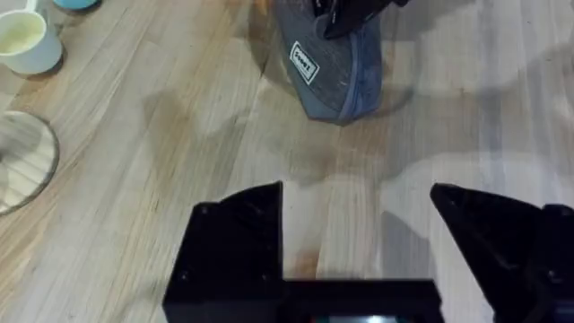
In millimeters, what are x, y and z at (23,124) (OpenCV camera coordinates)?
(-240, -37, 301)

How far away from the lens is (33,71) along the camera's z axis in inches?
12.45

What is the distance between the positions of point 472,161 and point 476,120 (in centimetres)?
4.7

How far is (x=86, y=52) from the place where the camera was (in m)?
0.346

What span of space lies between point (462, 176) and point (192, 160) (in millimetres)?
254

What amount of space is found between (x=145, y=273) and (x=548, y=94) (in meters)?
0.435

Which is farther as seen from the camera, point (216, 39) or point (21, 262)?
point (216, 39)

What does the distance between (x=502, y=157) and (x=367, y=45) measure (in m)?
0.176

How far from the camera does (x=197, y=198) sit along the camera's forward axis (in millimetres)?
290

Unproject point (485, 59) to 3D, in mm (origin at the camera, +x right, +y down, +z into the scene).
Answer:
(224, -117, 364)

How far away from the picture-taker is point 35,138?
0.972 feet

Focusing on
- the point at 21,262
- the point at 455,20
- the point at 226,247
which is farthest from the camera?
the point at 455,20

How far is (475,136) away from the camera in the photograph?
1.066 feet

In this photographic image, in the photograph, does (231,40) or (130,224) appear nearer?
(130,224)

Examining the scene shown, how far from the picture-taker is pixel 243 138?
1.030 feet

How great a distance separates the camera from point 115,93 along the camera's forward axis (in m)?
0.328

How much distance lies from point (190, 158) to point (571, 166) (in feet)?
1.203

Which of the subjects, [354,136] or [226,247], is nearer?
[226,247]

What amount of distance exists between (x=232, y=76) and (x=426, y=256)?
9.91 inches

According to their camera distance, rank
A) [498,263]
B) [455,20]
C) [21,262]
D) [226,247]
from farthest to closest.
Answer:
[455,20] → [21,262] → [498,263] → [226,247]

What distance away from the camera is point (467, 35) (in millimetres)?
377

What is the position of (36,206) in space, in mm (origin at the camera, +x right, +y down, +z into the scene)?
(-214, 36, 281)

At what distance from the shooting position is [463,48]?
1.211 ft
